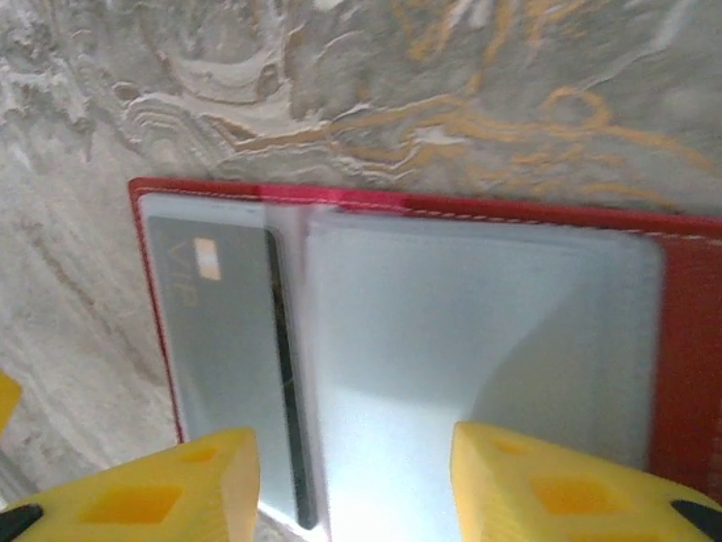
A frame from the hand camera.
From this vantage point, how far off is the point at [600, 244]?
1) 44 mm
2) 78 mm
2
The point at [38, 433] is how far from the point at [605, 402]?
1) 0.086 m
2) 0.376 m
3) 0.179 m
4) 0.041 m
2
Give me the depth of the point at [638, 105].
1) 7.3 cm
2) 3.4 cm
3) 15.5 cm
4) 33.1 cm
1
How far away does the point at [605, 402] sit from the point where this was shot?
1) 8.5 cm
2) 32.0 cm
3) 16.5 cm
1
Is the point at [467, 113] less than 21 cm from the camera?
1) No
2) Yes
2
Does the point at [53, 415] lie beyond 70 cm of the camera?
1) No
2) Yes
1
